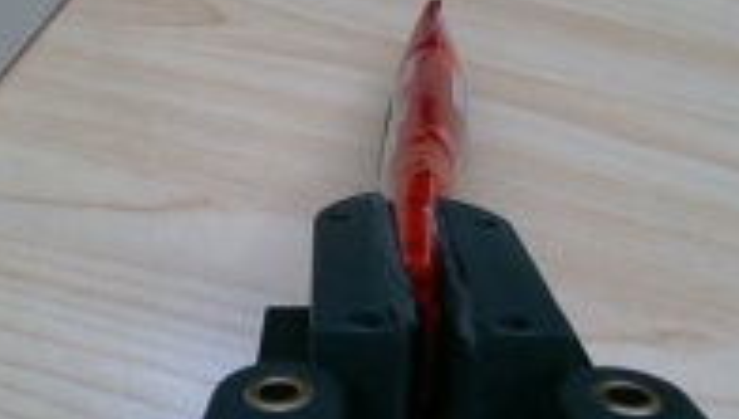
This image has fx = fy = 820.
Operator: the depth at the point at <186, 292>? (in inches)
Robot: About 6.7 in from the camera.
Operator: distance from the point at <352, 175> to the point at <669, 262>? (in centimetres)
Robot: Somewhere around 7.6 cm.
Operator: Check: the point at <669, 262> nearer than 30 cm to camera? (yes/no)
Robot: Yes
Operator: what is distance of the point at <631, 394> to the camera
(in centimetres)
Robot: 7.4 cm.
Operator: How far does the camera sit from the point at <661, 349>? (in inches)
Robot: That's 7.0 in.
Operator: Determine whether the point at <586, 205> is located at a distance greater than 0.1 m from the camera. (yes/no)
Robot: Yes
